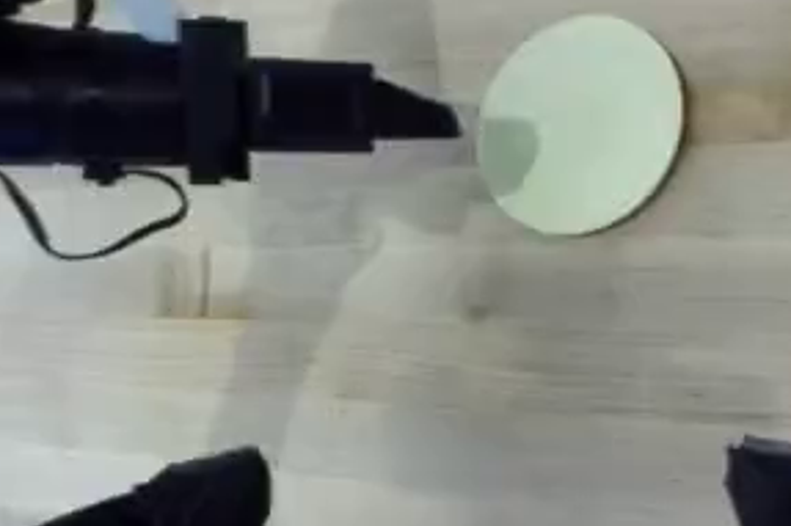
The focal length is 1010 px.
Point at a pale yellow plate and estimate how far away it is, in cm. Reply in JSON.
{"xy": [580, 111], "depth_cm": 52.5}
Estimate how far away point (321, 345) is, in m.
0.599
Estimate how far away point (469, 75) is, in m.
0.563
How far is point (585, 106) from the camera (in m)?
0.524
